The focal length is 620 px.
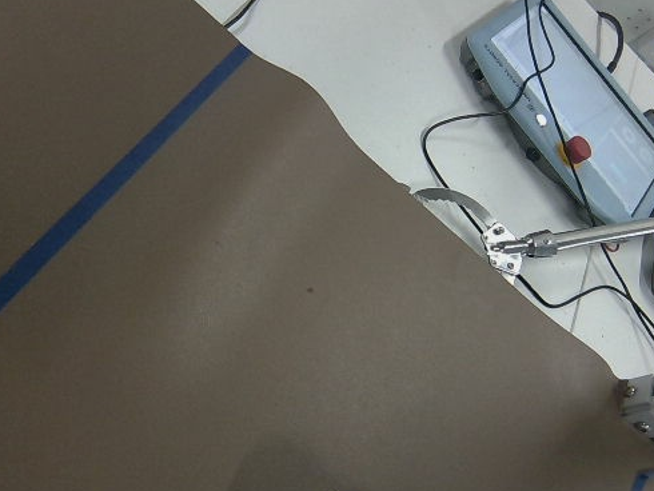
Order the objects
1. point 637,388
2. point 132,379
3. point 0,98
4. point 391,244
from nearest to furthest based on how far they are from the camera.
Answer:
1. point 132,379
2. point 0,98
3. point 391,244
4. point 637,388

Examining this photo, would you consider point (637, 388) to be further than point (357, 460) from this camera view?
Yes

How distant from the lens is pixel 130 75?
35.2 centimetres

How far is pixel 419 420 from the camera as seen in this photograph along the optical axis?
362 mm

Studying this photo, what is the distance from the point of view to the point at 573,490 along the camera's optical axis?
0.404m

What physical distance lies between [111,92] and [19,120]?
5.3cm

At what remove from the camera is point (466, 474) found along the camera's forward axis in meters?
0.364

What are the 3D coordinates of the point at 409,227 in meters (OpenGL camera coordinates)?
(0.055, 0.012, -0.421)

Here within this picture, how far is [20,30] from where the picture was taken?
0.327 metres

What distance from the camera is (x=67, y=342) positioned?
10.83 inches

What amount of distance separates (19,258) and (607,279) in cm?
63.1

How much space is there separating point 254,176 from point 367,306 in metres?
0.103

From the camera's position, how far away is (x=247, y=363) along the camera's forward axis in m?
0.318

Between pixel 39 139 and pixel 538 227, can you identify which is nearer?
pixel 39 139

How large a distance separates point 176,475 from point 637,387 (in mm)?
345

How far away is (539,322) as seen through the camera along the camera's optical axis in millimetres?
451

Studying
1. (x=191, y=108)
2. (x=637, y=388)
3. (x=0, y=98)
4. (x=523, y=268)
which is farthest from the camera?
(x=523, y=268)

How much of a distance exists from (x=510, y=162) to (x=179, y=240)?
47.8 centimetres

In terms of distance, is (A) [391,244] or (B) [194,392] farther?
(A) [391,244]

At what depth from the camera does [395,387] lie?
1.188 ft

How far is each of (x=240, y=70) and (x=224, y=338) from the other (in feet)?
0.584

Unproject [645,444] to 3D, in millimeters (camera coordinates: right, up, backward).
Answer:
(235, -147, -458)

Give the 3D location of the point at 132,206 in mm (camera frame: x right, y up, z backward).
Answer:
(-100, 20, -319)
